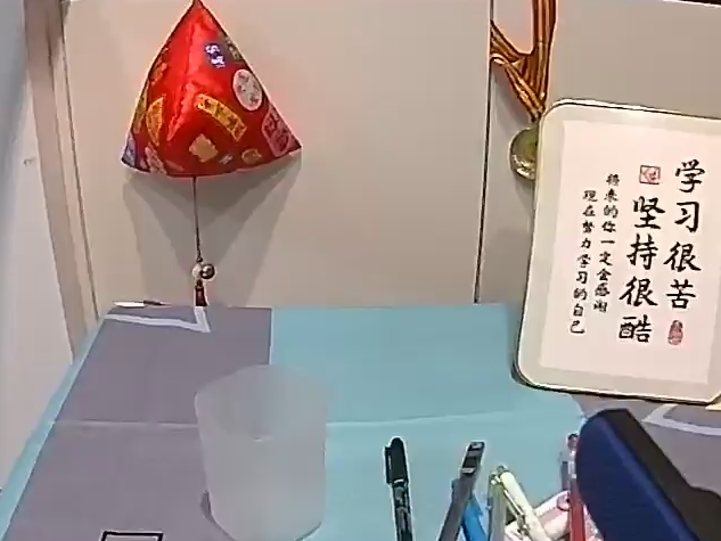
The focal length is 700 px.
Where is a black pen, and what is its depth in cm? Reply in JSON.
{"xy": [393, 456], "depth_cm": 47.5}
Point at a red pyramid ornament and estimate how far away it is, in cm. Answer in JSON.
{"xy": [204, 116], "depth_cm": 70.1}
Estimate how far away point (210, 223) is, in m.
0.894
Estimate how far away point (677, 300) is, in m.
0.515
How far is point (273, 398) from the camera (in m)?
0.421
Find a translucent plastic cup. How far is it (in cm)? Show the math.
Pixel: (254, 497)
Opposite edges: (203, 466), (324, 451)
Span in pixels = √((324 − 203)² + (466 − 451)²) = 122 px
Physical span ≈ 7.1 cm
Distance = focal length × physical span / span in pixels = 700 × 7.1 / 122 = 40.7 cm
